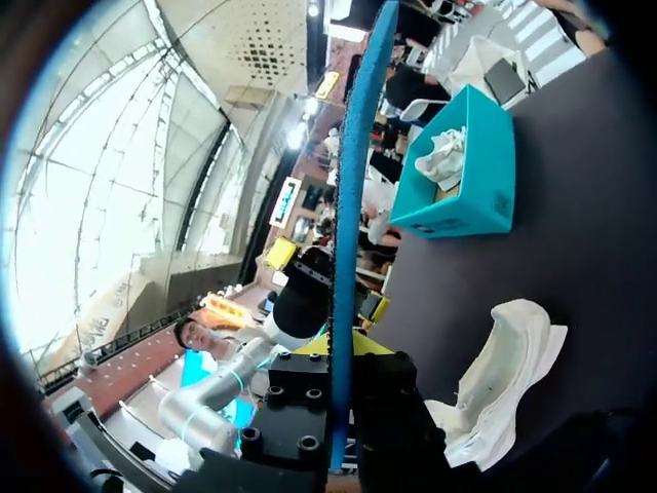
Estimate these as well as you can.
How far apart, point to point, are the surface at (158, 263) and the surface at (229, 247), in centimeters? roughly 287.8 cm
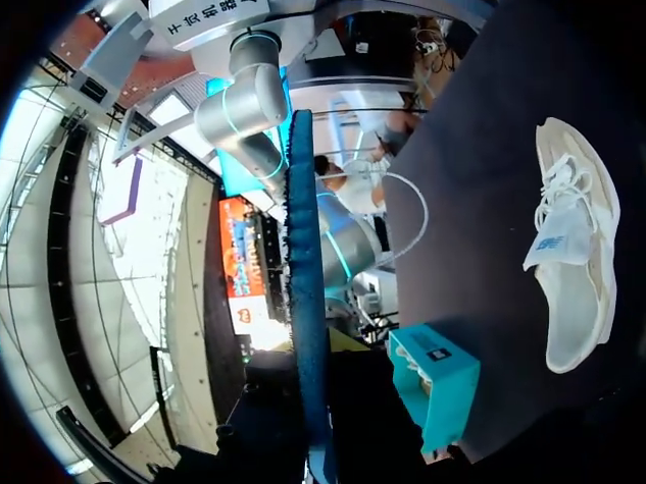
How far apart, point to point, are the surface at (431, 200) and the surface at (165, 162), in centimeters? roughly 586.7 cm
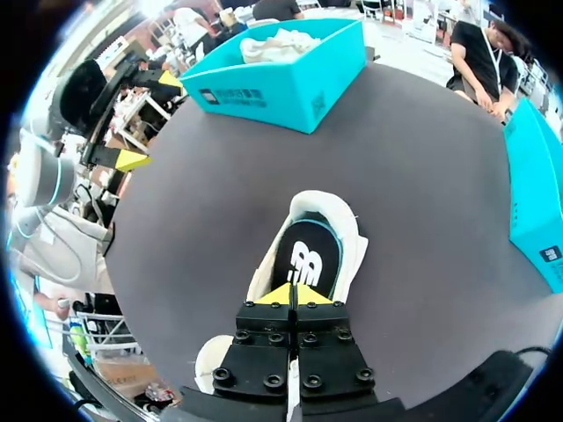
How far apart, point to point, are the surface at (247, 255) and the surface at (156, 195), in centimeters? roughly 33.1 cm
